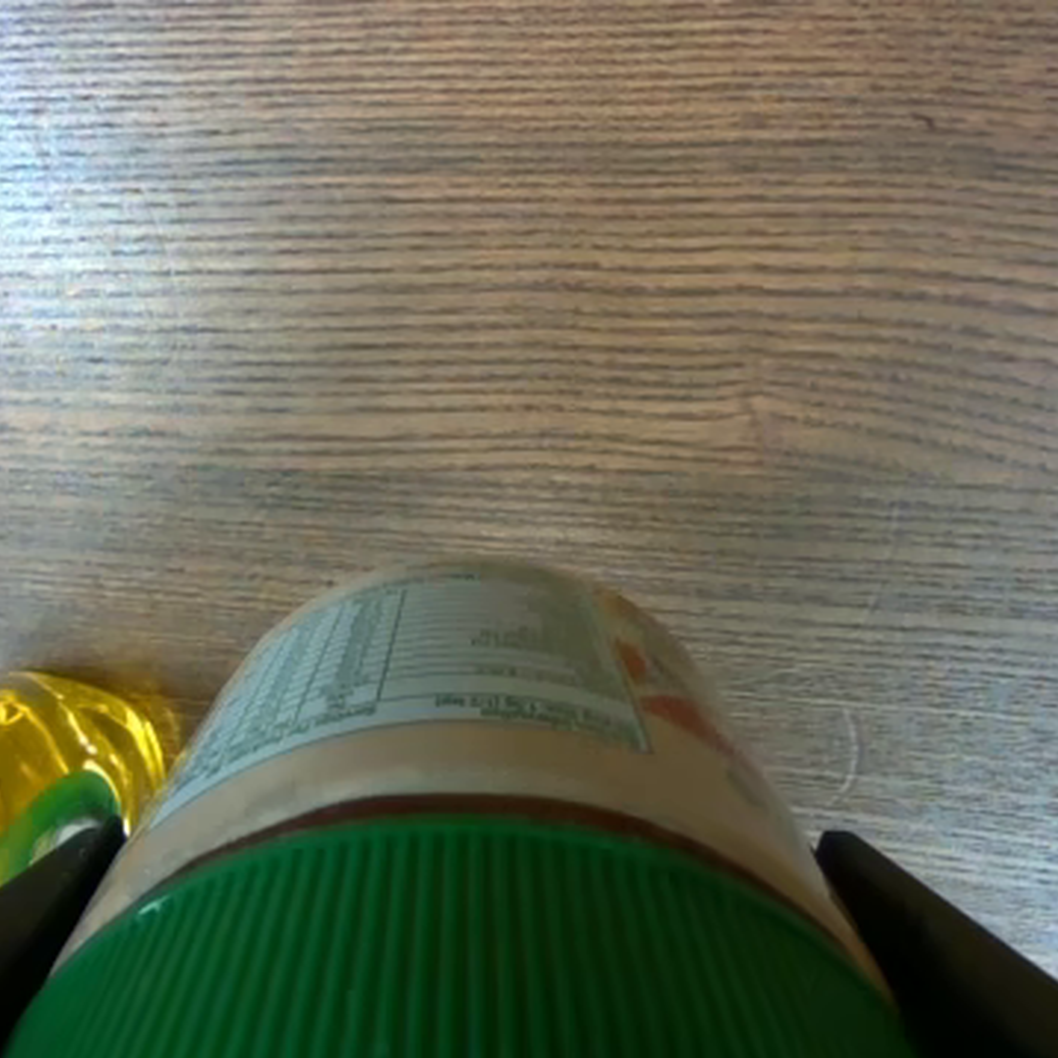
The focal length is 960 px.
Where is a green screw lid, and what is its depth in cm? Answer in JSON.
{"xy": [437, 932], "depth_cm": 5.5}
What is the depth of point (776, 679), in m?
0.18
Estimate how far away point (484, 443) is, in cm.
17.3
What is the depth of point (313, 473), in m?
0.18
